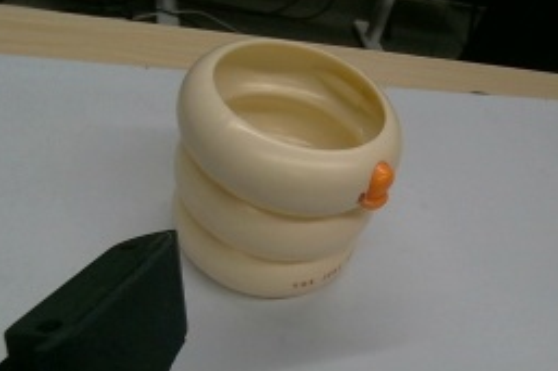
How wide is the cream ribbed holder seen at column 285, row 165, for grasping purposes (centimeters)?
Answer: 10.0 cm
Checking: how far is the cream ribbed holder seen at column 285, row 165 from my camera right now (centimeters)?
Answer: 18.4 cm
